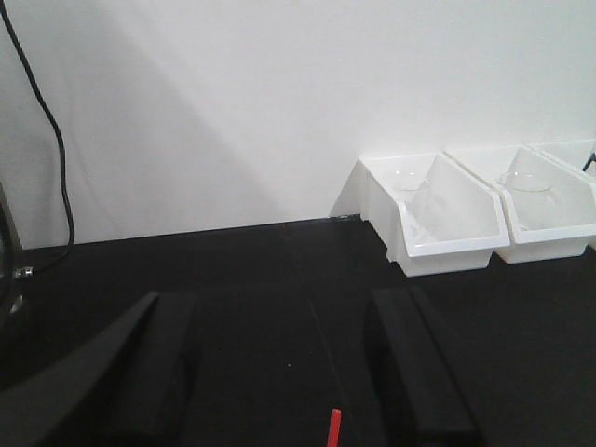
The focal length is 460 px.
**Question:** Report the depth value at point <568, 223>. Report lengths in centimeters. No need to be exact. Format: JSON
**Answer:** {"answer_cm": 73}

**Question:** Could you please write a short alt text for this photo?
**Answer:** White plastic bins sit on a black tabletop against a white wall, with a thin red object near the bottom edge.

**Question:** Point <192, 264> and the point seen at <332, 426>: which of them is farther from the lens? Format: JSON
**Answer:** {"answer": "point <192, 264>"}

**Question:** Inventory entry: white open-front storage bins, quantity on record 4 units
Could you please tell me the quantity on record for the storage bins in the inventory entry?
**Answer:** 4 units

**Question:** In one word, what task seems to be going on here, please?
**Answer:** Unclear

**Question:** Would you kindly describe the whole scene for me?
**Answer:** A black work surface stands against a plain white wall, with white open-fronted bins towards the right. A dark cable hangs down on the left, and a thin red item is partly visible at the bottom. Dark, blurry shapes, probably the gripper's fingers, are in the foreground.

